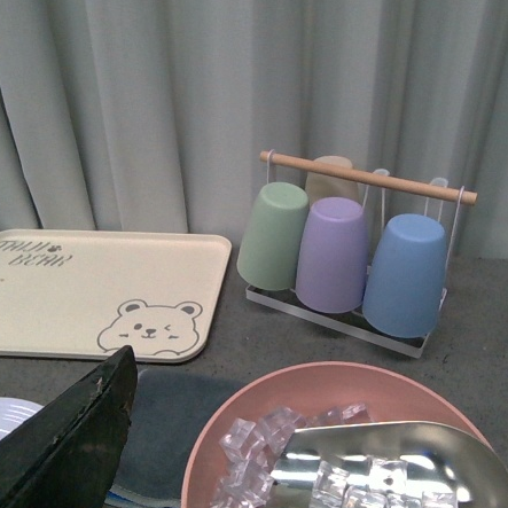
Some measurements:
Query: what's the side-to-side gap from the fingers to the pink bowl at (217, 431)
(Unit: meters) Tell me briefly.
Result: My estimate is 0.050 meters to the left.
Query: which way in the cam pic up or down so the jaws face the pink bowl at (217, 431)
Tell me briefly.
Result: Down.
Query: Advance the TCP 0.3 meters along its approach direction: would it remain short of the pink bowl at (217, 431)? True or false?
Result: False.
